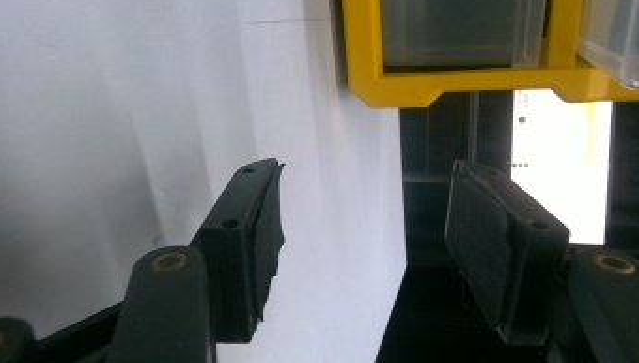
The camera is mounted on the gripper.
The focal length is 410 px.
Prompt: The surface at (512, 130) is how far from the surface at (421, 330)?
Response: approx 89.2 cm

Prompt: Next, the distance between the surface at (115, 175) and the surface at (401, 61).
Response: That's roughly 17.1 cm.

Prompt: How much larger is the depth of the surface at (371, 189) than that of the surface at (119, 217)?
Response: Approximately 22.4 cm.

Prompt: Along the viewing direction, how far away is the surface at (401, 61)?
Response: The camera is 22.3 cm from the surface at (401, 61).

